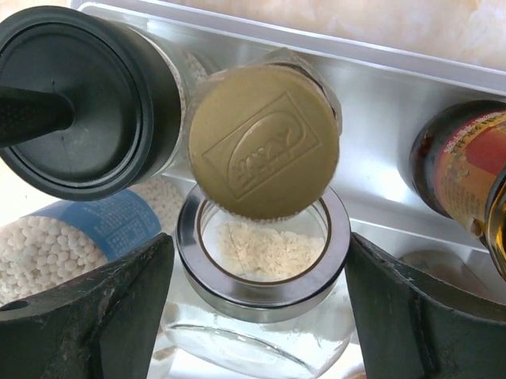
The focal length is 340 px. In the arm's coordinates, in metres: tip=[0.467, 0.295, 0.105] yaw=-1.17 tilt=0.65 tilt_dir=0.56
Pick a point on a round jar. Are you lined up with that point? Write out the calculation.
Round jar: pixel (258, 302)
Spot straight below the gripper: (258, 238)
Gap right in the picture ~ 0.005 m
Gap up in the picture ~ -0.010 m
Picture right, in the arm's axes = (cos(yaw), sin(yaw)) = (cos(-1.17), sin(-1.17)) = (0.390, -0.921)
Picture up, in the arm's axes = (-sin(yaw), cos(yaw)) = (0.921, 0.390)
Move = gap right * picture right + gap up * picture up = 0.005 * (0.390, -0.921) + (-0.010) * (0.921, 0.390) = (-0.007, -0.009) m
Target = tip + move = (0.467, 0.295) + (-0.007, -0.009) = (0.460, 0.286) m
Distance to move = sqrt((-0.007)**2 + (-0.009)**2) = 0.011 m
Lined up (within 0.02 m)? 0.011 < 0.02, so yes
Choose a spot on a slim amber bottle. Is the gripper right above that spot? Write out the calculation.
Slim amber bottle: pixel (505, 162)
Spot straight below the gripper: (258, 238)
Gap right in the picture ~ 0.085 m
Gap up in the picture ~ 0.038 m
Picture right, in the arm's axes = (cos(yaw), sin(yaw)) = (cos(-1.17), sin(-1.17)) = (0.390, -0.921)
Picture up, in the arm's axes = (-sin(yaw), cos(yaw)) = (0.921, 0.390)
Move = gap right * picture right + gap up * picture up = 0.085 * (0.390, -0.921) + 0.038 * (0.921, 0.390) = (0.068, -0.063) m
Target = tip + move = (0.467, 0.295) + (0.068, -0.063) = (0.535, 0.232) m
Distance to move = sqrt(0.068**2 + (-0.063)**2) = 0.093 m
Lined up (within 0.02 m)? 0.093 >= 0.02, so no
